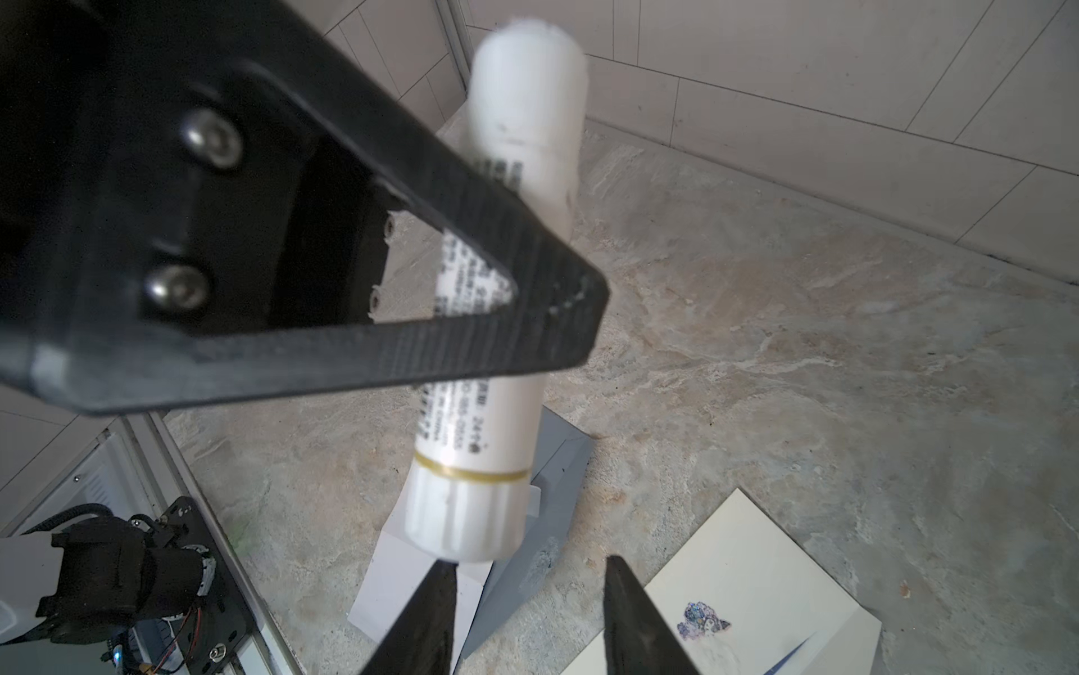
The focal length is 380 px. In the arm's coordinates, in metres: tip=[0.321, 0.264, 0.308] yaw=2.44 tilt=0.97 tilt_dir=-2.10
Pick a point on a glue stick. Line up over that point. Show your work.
Glue stick: pixel (485, 421)
Where the gripper would land: (516, 580)
Offset right in the picture ≈ 0.003 m
Offset up in the picture ≈ 0.024 m
Picture right, in the arm's axes = (cos(yaw), sin(yaw)) = (cos(2.44), sin(2.44)) = (-0.764, 0.645)
Picture up, in the arm's axes = (-sin(yaw), cos(yaw)) = (-0.645, -0.764)
Move = offset right · picture right + offset up · picture up = 0.003 · (-0.764, 0.645) + 0.024 · (-0.645, -0.764) = (-0.018, -0.016) m
New position = tip + move = (0.321, 0.264) + (-0.018, -0.016) = (0.303, 0.248) m
Distance to move = √((-0.018)² + (-0.016)²) = 0.024 m
Lined up before the move (within 0.02 m)? 0.024 ≥ 0.02, so no
